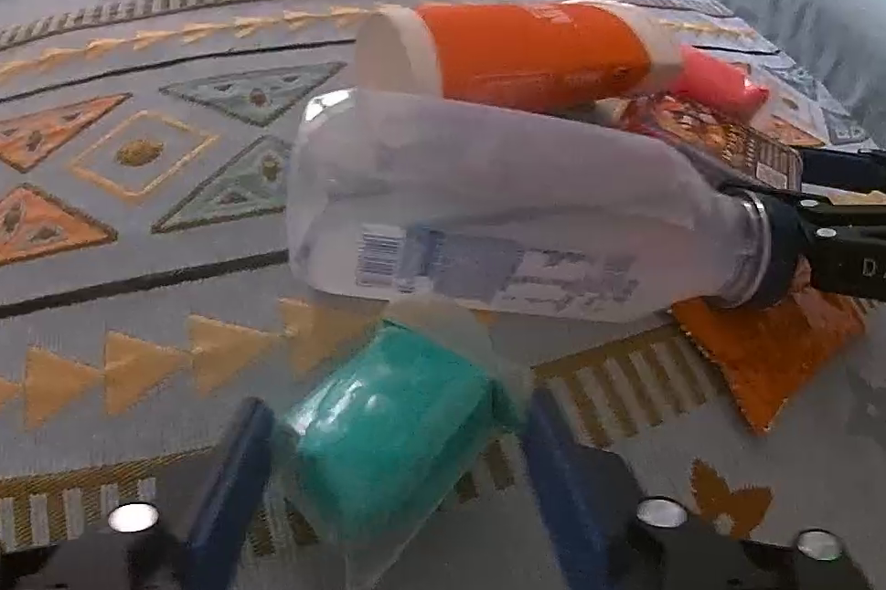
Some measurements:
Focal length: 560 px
> If the teal packet @ (392,427)'s image x-coordinate (increasing rightward) were mistakenly reported using the orange paper cup's, would the value be too small or too large?
too large
> If an ultrasonic sensor beside the lens pinged both, which echo would return first: the orange paper cup or the teal packet @ (392,427)?
the teal packet
> Suppose a depth-based mist overlay is applied to the picture. Which of the teal packet @ (392,427) or the orange paper cup would be hidden less by the mist?
the teal packet
> Which is safer from a crop that removes the bottom part of the photo, the orange paper cup or the teal packet @ (392,427)?
the orange paper cup
> To make the orange paper cup bump the teal packet @ (392,427) by a sideways shove, should the shove go leftward or rightward, as the camera sees it?
leftward
> Taking image rows numbered from the top, is the row of the orange paper cup minus the row of the teal packet @ (392,427) positive or negative?
negative
